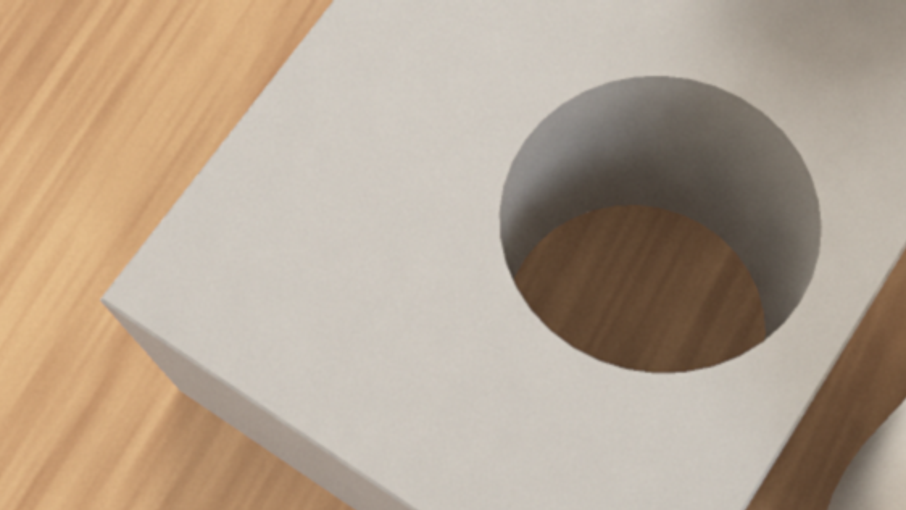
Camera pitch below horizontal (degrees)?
~69°
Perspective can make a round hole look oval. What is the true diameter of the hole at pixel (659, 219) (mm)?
~49 mm
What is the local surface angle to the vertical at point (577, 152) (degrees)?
~0°
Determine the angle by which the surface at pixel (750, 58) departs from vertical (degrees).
~90°
